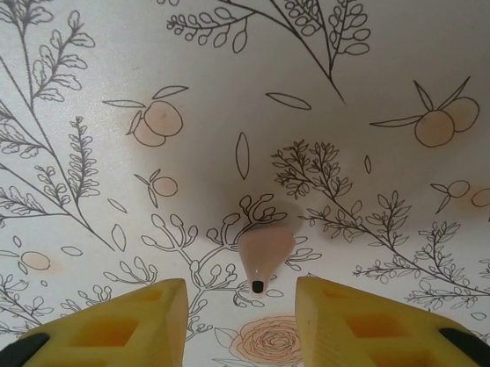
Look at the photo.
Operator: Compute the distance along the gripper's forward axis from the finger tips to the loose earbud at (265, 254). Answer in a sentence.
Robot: Projected onto the approach axis, the distance from the fingertips to the loose earbud at (265, 254) comes to 0.4 inches.
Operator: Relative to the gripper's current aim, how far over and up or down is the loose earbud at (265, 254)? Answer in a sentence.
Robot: Aiming the tool tip at the loose earbud at (265, 254) without moving forward requires 0.3 inches right and 0.2 inches up.
